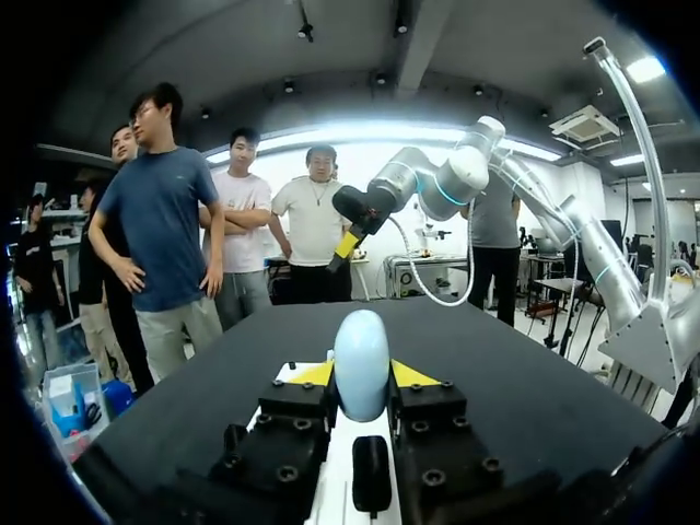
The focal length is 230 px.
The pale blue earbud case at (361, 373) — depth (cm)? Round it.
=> about 9 cm
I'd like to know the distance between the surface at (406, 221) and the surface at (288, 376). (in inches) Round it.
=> about 110 in
